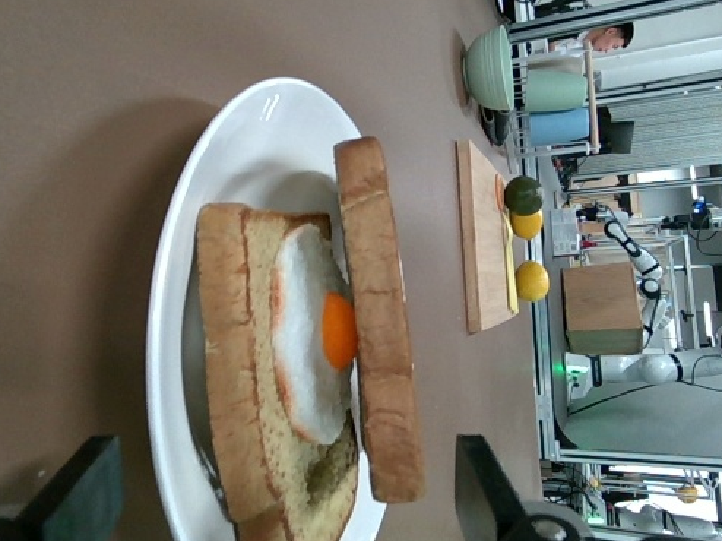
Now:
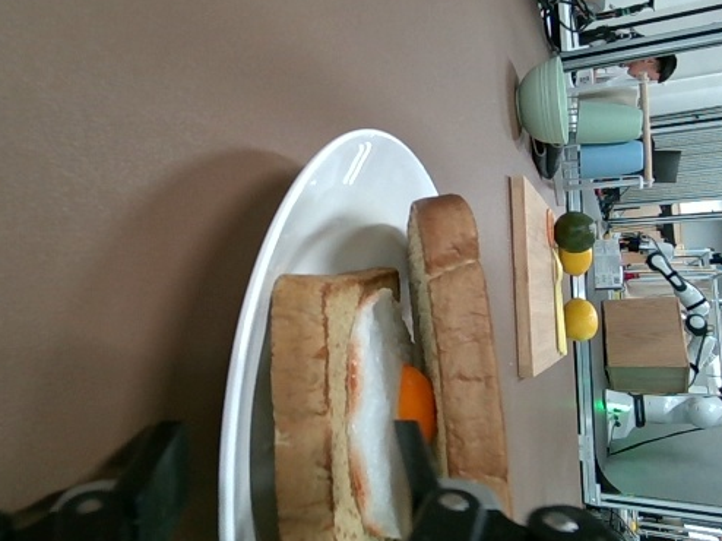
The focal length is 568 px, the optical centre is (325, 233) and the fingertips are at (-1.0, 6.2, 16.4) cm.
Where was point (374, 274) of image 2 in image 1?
[303, 213]
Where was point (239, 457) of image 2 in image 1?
[166, 353]
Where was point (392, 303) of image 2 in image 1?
[320, 240]
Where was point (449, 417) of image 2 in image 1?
[361, 327]
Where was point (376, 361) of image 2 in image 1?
[299, 285]
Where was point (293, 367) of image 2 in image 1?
[218, 283]
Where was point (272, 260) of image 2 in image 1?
[192, 188]
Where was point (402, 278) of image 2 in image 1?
[334, 222]
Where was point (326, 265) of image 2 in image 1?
[258, 205]
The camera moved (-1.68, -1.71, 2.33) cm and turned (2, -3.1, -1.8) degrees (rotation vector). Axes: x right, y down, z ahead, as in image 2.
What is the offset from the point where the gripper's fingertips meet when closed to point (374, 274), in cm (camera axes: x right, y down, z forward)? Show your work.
Match in image 1: (303, 213)
Lens distortion: small
Corrected for the turn = (303, 213) rotated by (-2, 3.1, 1.8) degrees = (334, 233)
Disparity in y = 233 - 274 = -41 px
Pixels from centre = 233 - 233 = 0 px
Depth = (focal length * move down - pixels from centre * move ahead) / disparity = (568 * (-1.71) - 0 * 2.33) / (-41) = (-971.28 - 0) / (-41) = -971.28 / (-41) = 23.7 cm
Right of the camera = (x - centre x) * depth / focal length = (374 - 325) * 23.7 / 568 = 2.0 cm
Down from the camera = (y - centre y) * depth / focal length = (274 - 233) * 23.7 / 568 = 1.7 cm
Offset = (right, down, depth) - fingertips = (2.0, 1.7, 23.7) - (-1.0, 6.2, 16.4) = (3.0, -4.5, 7.3) cm
Between the fingers? no
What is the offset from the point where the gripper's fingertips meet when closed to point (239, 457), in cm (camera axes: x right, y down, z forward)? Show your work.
Match in image 1: (166, 353)
Lens distortion: small
Corrected for the turn = (166, 353) rotated by (-2, 3.1, 1.8) degrees = (194, 368)
Disparity in y = 368 - 457 = -89 px
Pixels from centre = 368 - 233 = 135 px
Depth = (focal length * move down - pixels from centre * move ahead) / disparity = (568 * (-1.71) - 135 * 2.33) / (-89) = (-971.28 - 314.55) / (-89) = -1285.83 / (-89) = 14.4 cm
Right of the camera = (x - centre x) * depth / focal length = (239 - 325) * 14.4 / 568 = -2.2 cm
Down from the camera = (y - centre y) * depth / focal length = (457 - 233) * 14.4 / 568 = 5.7 cm
Offset = (right, down, depth) - fingertips = (-2.2, 5.7, 14.4) - (-1.0, 6.2, 16.4) = (-1.2, -0.5, -2.0) cm
Between the fingers? yes
